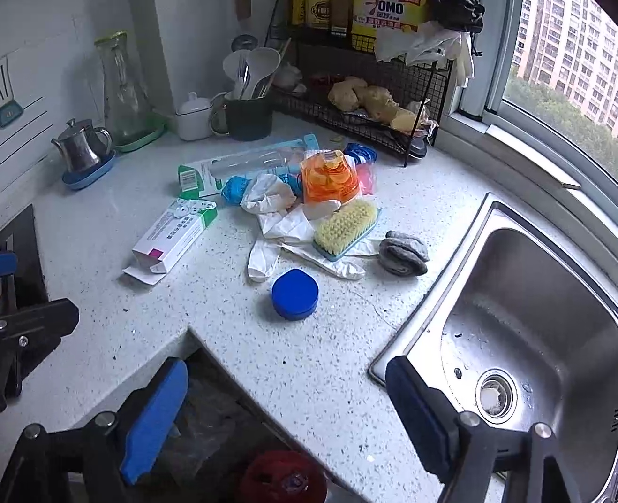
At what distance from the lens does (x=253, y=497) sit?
0.54 meters

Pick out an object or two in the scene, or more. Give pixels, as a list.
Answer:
- sink (534, 328)
- wire rack (361, 107)

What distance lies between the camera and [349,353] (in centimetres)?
24.5

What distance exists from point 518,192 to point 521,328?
0.900ft

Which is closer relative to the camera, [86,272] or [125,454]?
[125,454]

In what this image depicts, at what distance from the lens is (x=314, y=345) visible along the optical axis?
25.0 centimetres

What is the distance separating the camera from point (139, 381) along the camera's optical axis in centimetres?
22.7

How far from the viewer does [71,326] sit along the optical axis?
97 mm

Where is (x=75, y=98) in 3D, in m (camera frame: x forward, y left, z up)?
(0.400, 0.495, 0.357)

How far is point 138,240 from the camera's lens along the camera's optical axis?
1.082 feet

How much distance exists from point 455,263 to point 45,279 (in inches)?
22.08

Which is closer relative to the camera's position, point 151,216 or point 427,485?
point 427,485

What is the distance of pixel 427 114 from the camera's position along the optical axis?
472 millimetres

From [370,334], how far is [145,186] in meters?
0.41

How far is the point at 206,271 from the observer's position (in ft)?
0.98

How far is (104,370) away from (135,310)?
75 mm

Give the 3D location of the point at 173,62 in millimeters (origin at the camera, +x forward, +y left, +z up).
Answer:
(437, 259, 390)
